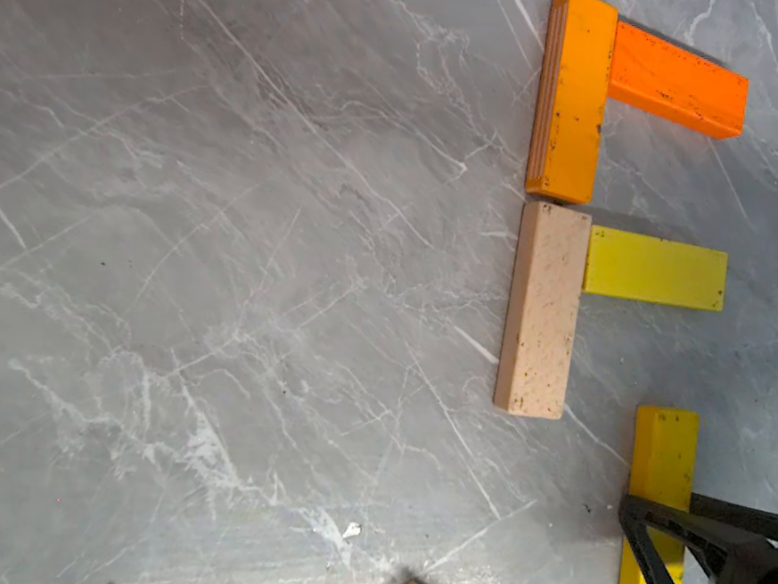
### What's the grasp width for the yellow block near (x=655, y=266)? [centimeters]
About 3.0 centimeters across.

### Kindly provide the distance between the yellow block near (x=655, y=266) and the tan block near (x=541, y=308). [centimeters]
Around 6.8 centimeters.

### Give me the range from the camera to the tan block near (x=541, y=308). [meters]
It's 0.265 meters away.

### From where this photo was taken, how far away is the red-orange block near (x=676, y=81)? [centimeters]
That's 29.3 centimeters.

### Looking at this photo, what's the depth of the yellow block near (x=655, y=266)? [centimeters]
Depth: 29.0 centimeters.

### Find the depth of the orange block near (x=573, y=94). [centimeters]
About 26.9 centimeters from the camera.

